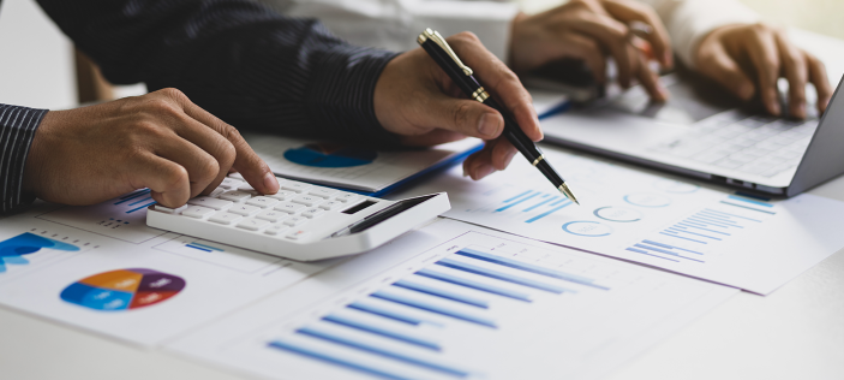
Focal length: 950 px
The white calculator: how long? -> ~15.5 cm.
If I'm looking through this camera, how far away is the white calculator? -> ~48.8 cm.
